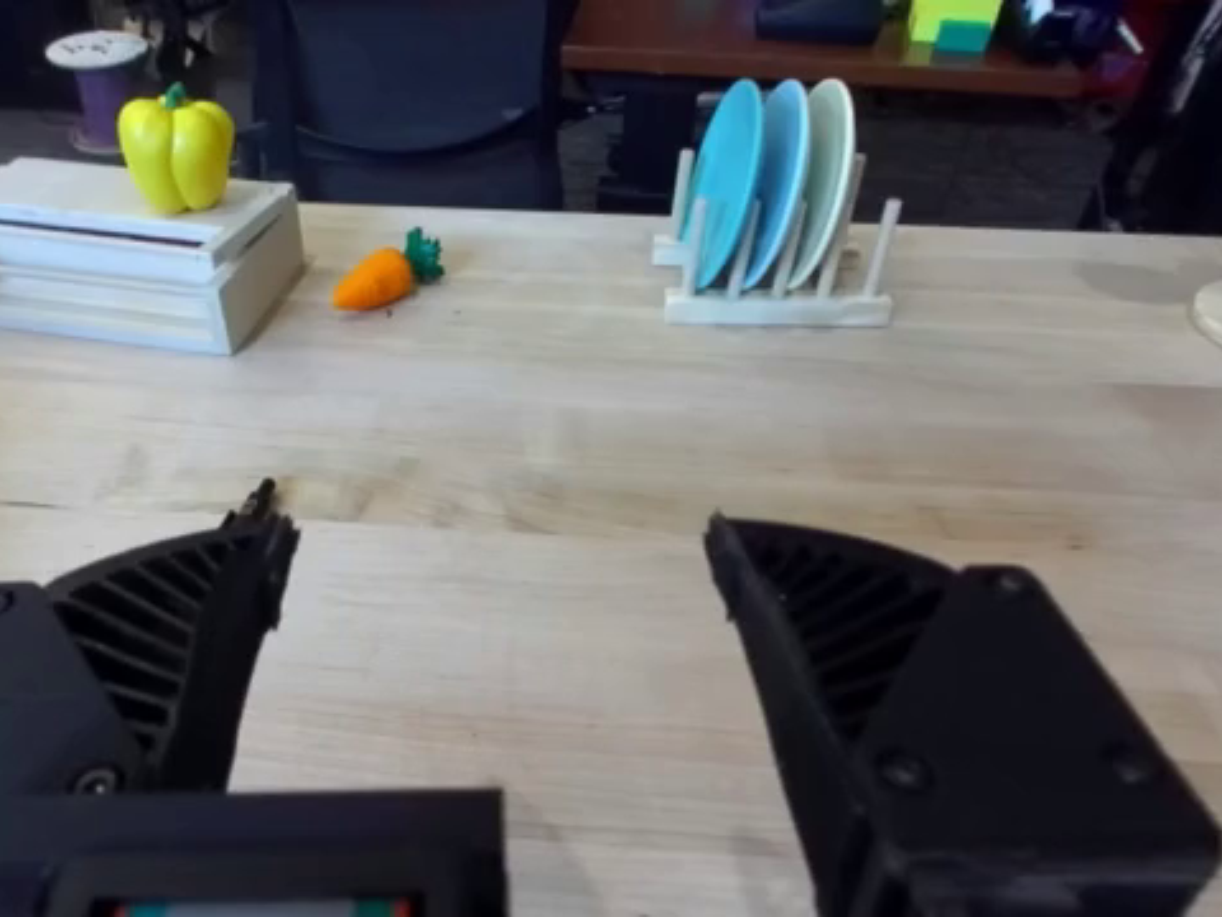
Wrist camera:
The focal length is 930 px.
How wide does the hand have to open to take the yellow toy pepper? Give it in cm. 5.7cm
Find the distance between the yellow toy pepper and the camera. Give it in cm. 48.5cm
